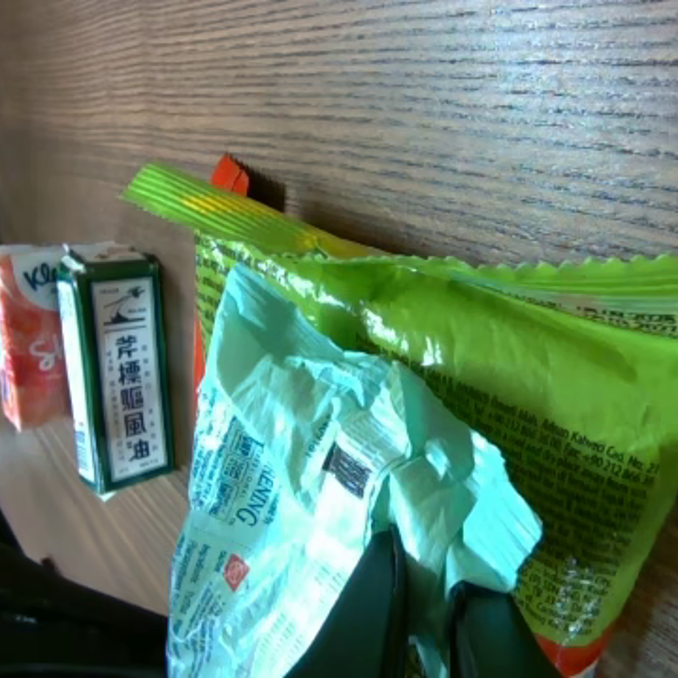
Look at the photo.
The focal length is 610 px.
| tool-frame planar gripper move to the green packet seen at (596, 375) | right by 2 centimeters, then up by 3 centimeters |
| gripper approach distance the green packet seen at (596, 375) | 1 centimeter |
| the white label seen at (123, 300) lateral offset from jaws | left by 12 centimeters |
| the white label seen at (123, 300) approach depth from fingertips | 15 centimeters |
